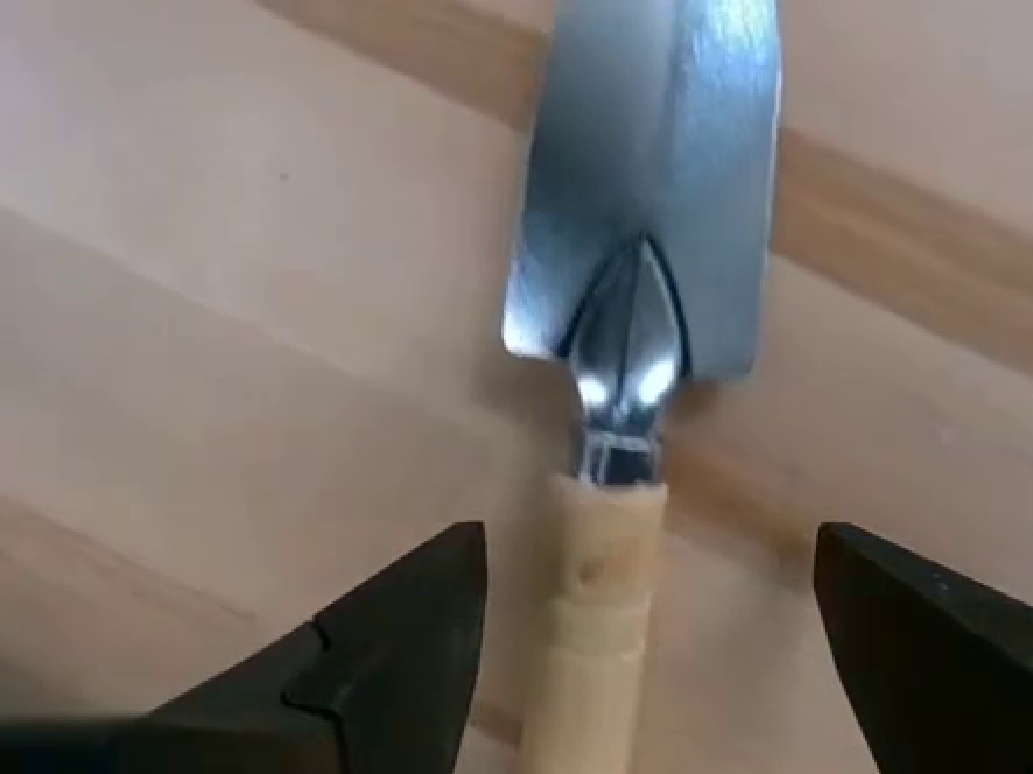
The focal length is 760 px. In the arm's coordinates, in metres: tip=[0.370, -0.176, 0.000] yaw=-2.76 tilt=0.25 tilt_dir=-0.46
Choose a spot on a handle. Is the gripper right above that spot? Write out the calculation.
Handle: pixel (600, 593)
Where the gripper would land: (666, 546)
Gap right in the picture ≈ -0.009 m
Gap up in the picture ≈ -0.005 m
Picture right, in the arm's axes = (cos(yaw), sin(yaw)) = (cos(-2.76), sin(-2.76)) = (-0.928, -0.372)
Picture up, in the arm's axes = (-sin(yaw), cos(yaw)) = (0.372, -0.928)
Move = gap right × picture right + gap up × picture up = -0.009 × (-0.928, -0.372) + (-0.005) × (0.372, -0.928) = (0.006, 0.008) m
Goal = tip + move = (0.370, -0.176) + (0.006, 0.008) = (0.376, -0.168) m
Distance to move = √(0.006² + 0.008²) = 0.010 m
Lined up (within 0.02 m)? 0.010 < 0.02, so yes
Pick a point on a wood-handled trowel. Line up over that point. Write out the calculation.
Wood-handled trowel: pixel (637, 280)
Where the gripper would land: (666, 546)
Gap right in the picture ≈ -0.004 m
Gap up in the picture ≈ 0.038 m
Picture right, in the arm's axes = (cos(yaw), sin(yaw)) = (cos(-2.76), sin(-2.76)) = (-0.928, -0.372)
Picture up, in the arm's axes = (-sin(yaw), cos(yaw)) = (0.372, -0.928)
Move = gap right × picture right + gap up × picture up = -0.004 × (-0.928, -0.372) + 0.038 × (0.372, -0.928) = (0.018, -0.034) m
Goal = tip + move = (0.370, -0.176) + (0.018, -0.034) = (0.388, -0.210) m
Distance to move = √(0.018² + (-0.034)²) = 0.038 m
Lined up before the move (within 0.02 m)? 0.038 ≥ 0.02, so no
